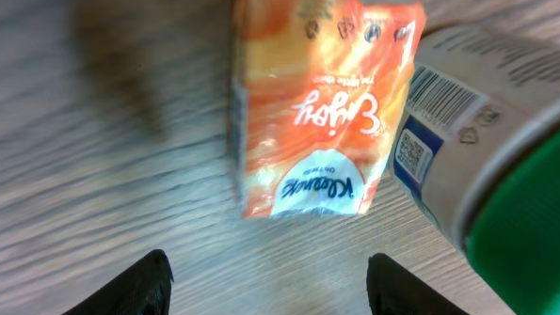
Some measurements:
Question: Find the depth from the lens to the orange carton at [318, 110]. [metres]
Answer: 0.089 m

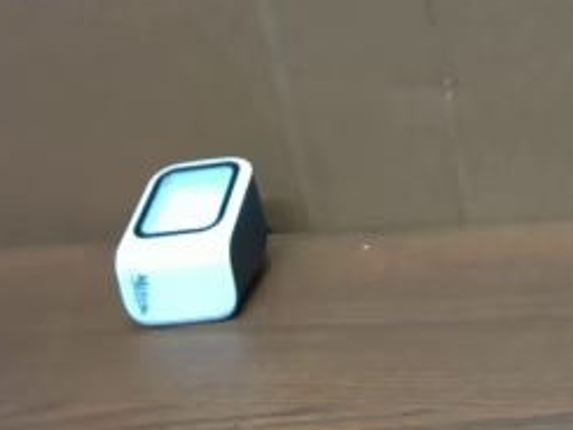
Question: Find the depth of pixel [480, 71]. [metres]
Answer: 0.586 m

